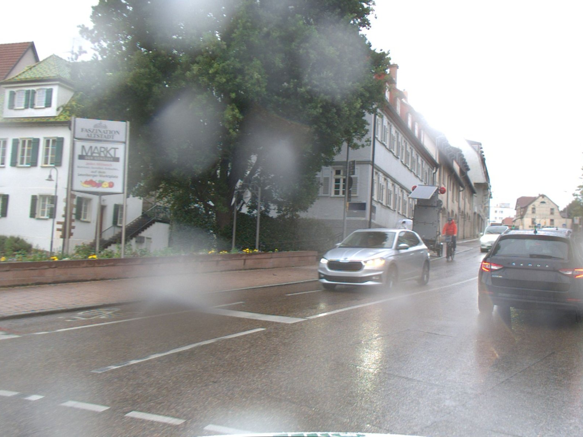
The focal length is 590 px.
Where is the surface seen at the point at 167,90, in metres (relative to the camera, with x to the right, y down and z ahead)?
(-4.12, -4.08, 19.58)

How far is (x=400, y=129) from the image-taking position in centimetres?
3421

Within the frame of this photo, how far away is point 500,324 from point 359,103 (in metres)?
12.3

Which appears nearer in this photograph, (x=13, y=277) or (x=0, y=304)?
(x=0, y=304)

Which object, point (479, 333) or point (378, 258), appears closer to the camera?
point (479, 333)

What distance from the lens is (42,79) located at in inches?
1416

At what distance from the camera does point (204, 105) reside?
18951 mm

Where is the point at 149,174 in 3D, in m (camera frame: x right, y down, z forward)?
(-5.14, -1.50, 21.34)

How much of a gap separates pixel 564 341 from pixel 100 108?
16406 mm

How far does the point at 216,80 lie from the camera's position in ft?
60.5

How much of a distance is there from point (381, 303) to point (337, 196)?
18.1 meters

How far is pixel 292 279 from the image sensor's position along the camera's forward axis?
16.1m

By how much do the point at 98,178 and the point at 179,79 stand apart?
682 cm

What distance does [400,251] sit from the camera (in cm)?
1396

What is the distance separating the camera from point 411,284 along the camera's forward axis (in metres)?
14.8

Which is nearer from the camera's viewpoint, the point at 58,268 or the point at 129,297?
the point at 129,297

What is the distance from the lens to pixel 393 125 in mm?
32351

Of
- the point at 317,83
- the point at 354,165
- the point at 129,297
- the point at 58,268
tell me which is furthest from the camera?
the point at 354,165

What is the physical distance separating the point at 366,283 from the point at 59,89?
28.4 m

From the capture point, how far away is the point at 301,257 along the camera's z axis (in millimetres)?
19859

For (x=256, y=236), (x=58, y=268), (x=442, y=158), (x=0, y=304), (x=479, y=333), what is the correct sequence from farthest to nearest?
(x=442, y=158), (x=256, y=236), (x=58, y=268), (x=0, y=304), (x=479, y=333)

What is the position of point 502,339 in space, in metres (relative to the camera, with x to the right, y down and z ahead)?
(3.00, 1.64, 8.38)

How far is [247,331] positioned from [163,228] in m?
33.8
